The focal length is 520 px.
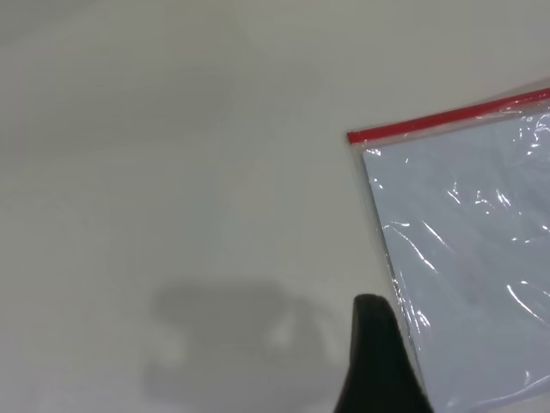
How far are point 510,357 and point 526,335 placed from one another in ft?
0.072

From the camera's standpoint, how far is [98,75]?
17.39 inches

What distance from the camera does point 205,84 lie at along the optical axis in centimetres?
44.5

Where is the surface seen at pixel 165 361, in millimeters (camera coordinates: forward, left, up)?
(403, 88, -113)

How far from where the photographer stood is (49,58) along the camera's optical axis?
1.450ft

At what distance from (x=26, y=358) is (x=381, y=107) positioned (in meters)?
0.344

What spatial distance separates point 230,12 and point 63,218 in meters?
0.223

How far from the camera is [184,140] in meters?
0.436

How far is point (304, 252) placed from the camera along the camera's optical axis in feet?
1.391

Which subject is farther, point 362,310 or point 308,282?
point 308,282

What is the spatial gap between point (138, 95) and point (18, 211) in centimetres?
13.2

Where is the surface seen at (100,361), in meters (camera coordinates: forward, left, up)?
(0.400, 0.136, -0.112)

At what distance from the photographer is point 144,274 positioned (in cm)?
41.4

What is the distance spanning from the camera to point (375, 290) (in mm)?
421

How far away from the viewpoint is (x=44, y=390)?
39.4cm

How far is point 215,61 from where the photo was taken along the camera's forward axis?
450mm

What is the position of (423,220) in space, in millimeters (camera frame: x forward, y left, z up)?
(432, -116, -6)

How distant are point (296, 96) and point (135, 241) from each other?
179 millimetres

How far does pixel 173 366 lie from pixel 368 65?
0.295 metres

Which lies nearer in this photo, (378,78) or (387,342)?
(387,342)

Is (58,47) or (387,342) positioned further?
(58,47)
